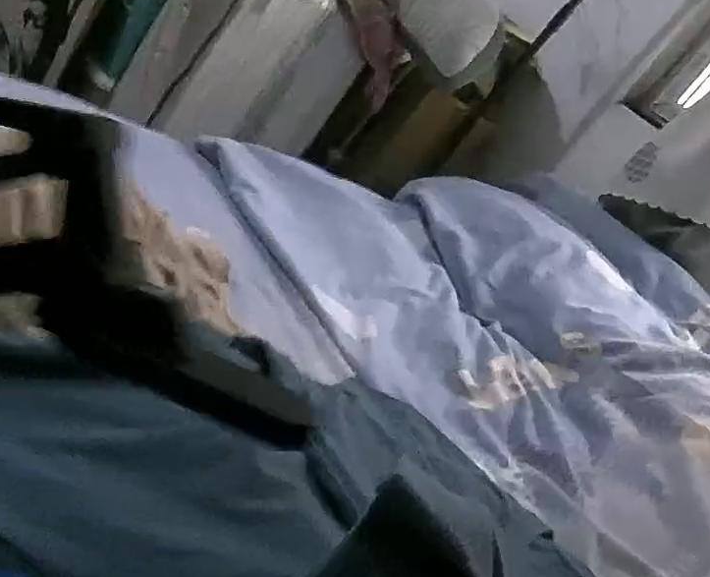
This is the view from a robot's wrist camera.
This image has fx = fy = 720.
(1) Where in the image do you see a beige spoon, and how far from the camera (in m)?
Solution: I can't tell, because I don't see any beige spoon.
